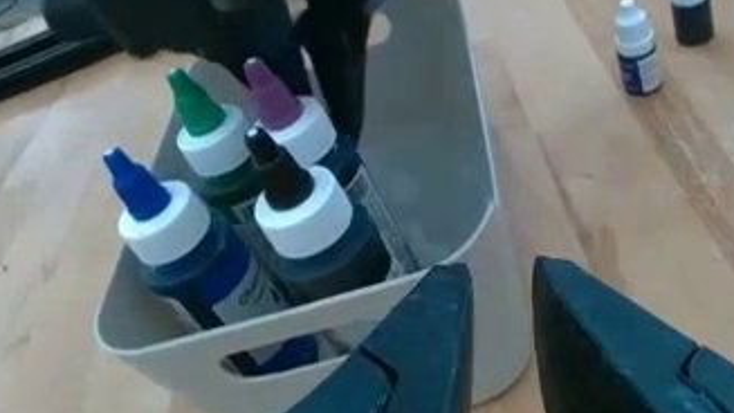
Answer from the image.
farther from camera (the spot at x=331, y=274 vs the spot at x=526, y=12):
The spot at x=526, y=12
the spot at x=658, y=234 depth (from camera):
28.7 centimeters
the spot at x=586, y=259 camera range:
29.4 centimeters
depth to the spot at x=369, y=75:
38.4 centimeters
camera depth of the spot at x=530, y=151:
35.1 centimeters
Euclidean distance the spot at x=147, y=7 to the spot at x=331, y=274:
9.8 centimeters
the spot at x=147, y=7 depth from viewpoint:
21.8 centimeters
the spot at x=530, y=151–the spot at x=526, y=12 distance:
13.2 centimeters
